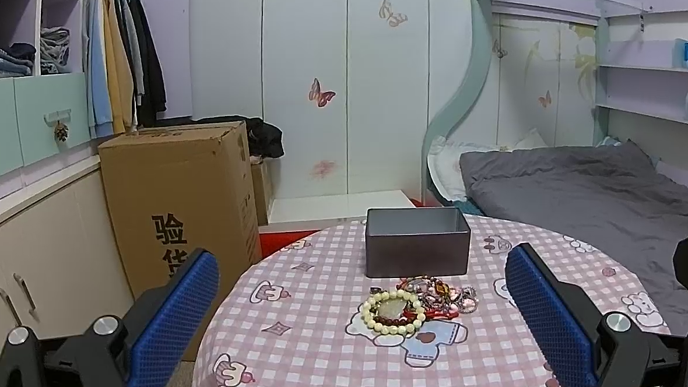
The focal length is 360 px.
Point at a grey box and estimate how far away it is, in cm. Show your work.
Position in the image: (407, 241)
Edge pixels: (365, 243), (469, 240)
Span in pixels = √((469 − 365)² + (243 − 240)²) = 104 px
Physical span ≈ 13.9 cm
Depth = focal length × physical span / span in pixels = 360 × 13.9 / 104 = 48.1 cm
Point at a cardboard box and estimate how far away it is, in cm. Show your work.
Position in the image: (258, 165)
Edge pixels: (259, 157), (267, 223)
Span in pixels = √((267 − 259)² + (223 − 157)²) = 66 px
Physical span ≈ 26.8 cm
Depth = focal length × physical span / span in pixels = 360 × 26.8 / 66 = 146.2 cm
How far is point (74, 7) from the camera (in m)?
0.875
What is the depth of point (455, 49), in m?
1.704
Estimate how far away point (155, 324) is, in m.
0.069
